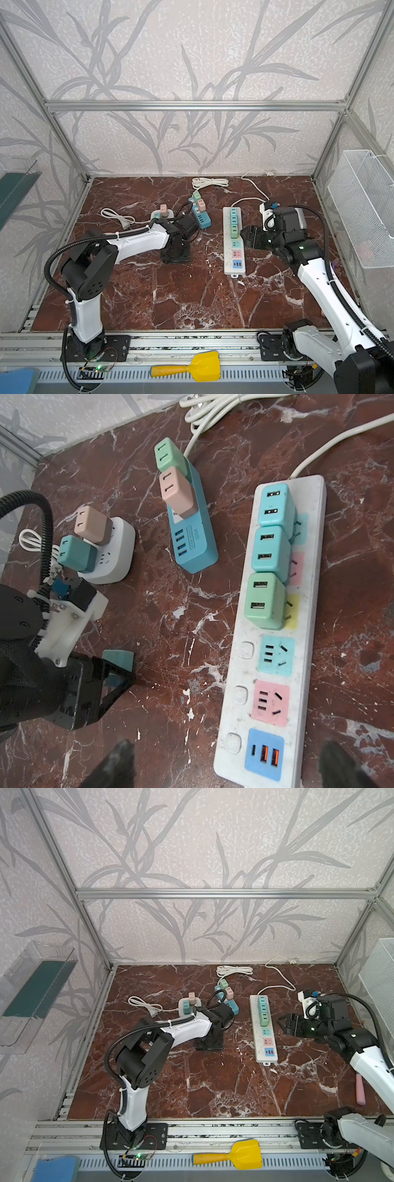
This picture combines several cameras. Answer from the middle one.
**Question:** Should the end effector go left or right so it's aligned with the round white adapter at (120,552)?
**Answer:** left

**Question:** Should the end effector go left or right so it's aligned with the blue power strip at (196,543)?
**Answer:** left

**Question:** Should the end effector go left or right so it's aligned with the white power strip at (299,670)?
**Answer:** right

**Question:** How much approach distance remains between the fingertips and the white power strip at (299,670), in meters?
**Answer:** 0.126 m

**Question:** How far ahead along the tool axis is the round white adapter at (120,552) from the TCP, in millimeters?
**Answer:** 336 mm

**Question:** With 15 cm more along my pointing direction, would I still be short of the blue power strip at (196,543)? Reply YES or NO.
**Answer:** YES

